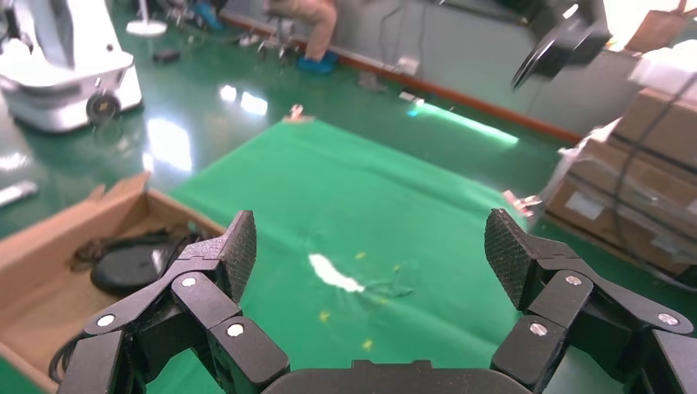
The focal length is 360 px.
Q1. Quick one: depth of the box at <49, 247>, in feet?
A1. 1.5 ft

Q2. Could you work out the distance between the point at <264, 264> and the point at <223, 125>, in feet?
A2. 7.0 ft

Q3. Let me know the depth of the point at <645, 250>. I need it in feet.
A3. 5.7 ft

